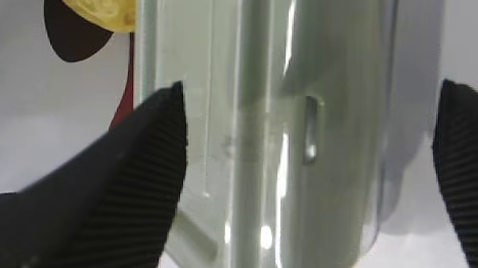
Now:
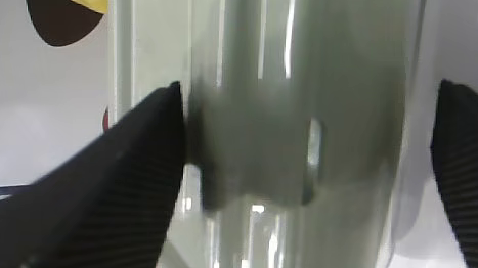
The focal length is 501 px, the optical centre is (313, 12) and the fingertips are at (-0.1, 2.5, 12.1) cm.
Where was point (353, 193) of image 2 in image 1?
[344, 157]
